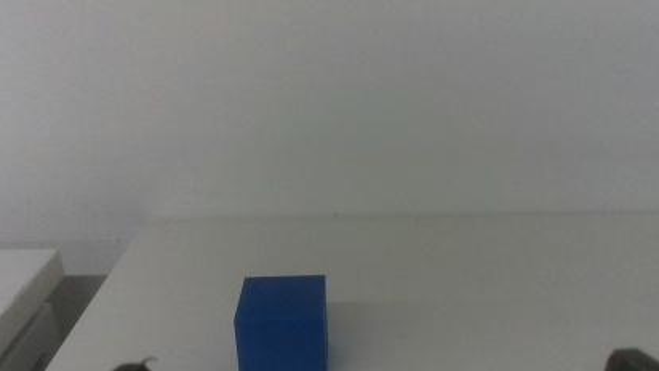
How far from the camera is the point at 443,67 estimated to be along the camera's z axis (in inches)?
23.36

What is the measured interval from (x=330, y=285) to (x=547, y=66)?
25.1 cm

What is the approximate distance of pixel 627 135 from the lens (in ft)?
1.993

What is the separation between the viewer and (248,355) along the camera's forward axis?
0.410 metres

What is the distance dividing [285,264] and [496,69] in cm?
23.3

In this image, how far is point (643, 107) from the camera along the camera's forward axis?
598 millimetres

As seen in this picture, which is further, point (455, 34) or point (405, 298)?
point (455, 34)

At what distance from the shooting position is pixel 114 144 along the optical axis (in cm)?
63.2

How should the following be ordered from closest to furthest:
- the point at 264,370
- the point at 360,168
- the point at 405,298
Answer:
the point at 264,370 → the point at 405,298 → the point at 360,168

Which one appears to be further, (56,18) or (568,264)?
(56,18)

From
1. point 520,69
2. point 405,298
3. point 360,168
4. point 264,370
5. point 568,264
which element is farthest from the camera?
point 360,168

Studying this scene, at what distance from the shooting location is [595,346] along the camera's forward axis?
452 mm

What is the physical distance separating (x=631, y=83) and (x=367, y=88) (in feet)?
0.707

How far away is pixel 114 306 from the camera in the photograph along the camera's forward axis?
1.716ft

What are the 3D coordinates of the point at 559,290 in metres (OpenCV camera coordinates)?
(0.166, 0.076, 0.516)

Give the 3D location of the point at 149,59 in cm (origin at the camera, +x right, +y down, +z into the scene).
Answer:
(-14.6, -10.2, 60.3)

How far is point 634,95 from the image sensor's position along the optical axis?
1.950 feet

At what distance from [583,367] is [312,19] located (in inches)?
13.04

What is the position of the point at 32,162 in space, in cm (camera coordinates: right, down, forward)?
(-25.6, -2.0, 64.2)

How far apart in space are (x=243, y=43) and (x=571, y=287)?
0.318 m

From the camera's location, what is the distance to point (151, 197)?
649mm

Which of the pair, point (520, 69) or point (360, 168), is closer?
point (520, 69)

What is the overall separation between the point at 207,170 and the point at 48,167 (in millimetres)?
137
